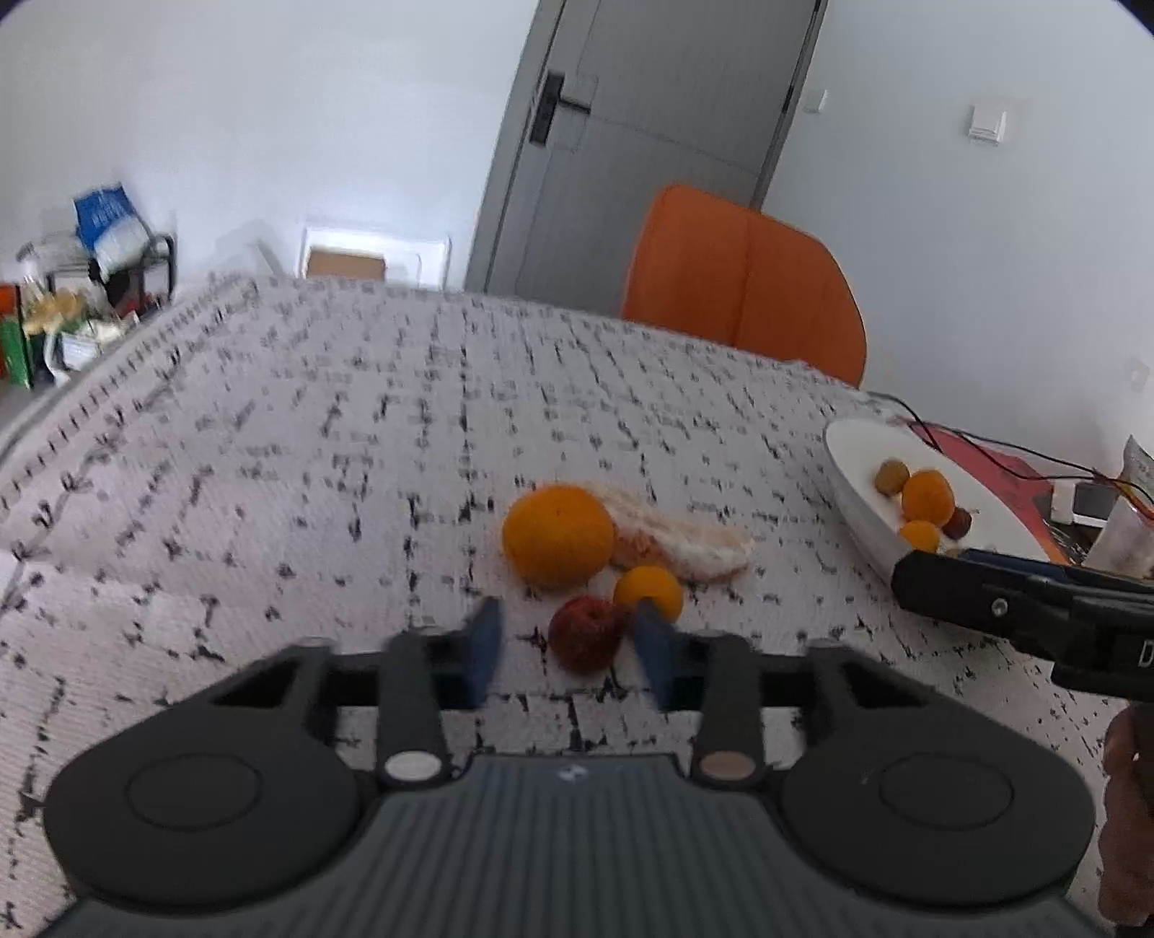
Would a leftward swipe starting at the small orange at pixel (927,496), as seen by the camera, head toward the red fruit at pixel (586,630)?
yes
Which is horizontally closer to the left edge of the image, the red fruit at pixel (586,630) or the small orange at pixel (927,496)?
the red fruit
